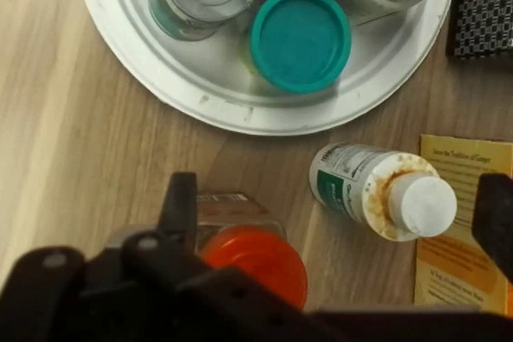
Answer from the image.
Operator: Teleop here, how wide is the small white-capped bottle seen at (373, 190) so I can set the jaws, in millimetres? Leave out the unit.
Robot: 37
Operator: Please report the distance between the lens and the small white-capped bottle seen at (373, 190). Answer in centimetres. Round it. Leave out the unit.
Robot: 24
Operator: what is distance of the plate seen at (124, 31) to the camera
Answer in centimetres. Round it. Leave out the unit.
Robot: 27
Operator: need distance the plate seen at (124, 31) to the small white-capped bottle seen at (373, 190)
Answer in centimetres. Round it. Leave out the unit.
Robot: 15
